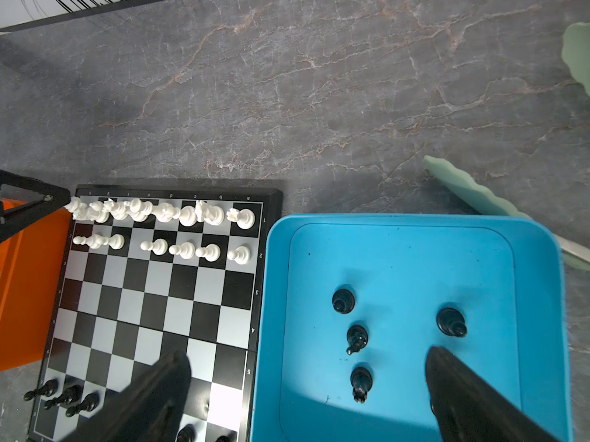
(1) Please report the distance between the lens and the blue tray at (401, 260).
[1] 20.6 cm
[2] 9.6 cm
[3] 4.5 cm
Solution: [1] 20.6 cm
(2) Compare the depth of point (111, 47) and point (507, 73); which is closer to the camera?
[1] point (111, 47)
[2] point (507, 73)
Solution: [2] point (507, 73)
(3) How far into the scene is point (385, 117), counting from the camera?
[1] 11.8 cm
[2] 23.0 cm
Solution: [2] 23.0 cm
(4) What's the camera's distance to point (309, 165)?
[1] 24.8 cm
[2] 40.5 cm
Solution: [1] 24.8 cm
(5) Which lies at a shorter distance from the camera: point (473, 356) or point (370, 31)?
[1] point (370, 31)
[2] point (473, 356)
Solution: [2] point (473, 356)
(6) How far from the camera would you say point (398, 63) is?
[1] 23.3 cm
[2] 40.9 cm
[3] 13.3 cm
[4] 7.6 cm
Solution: [1] 23.3 cm
